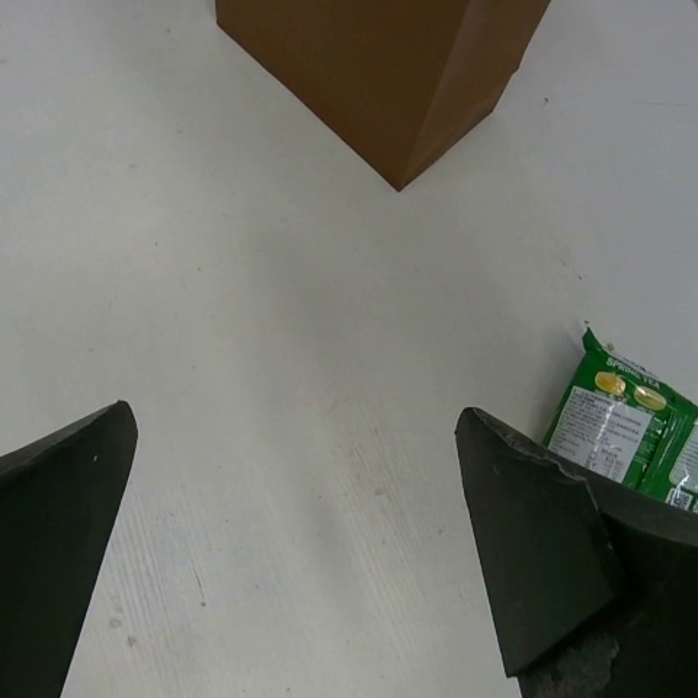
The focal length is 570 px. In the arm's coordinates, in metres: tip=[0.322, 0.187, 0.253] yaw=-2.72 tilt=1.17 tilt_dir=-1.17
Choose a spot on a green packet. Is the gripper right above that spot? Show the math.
Green packet: at (624, 425)
Spot straight below the gripper: (287, 483)
Gap right in the image ≈ 0.201 m
Gap up in the image ≈ 0.032 m
Image right, in the arm's axes = (cos(yaw), sin(yaw)) = (cos(-2.72), sin(-2.72)) = (-0.912, -0.409)
Image up, in the arm's axes = (-sin(yaw), cos(yaw)) = (0.409, -0.912)
Move = gap right × image right + gap up × image up = 0.201 × (-0.912, -0.409) + 0.032 × (0.409, -0.912) = (-0.170, -0.111) m
Target = tip + move = (0.322, 0.187) + (-0.170, -0.111) = (0.152, 0.076) m
Length of the move = √((-0.170)² + (-0.111)²) = 0.203 m
Lined up (within 0.02 m)? 0.203 ≥ 0.02, so no
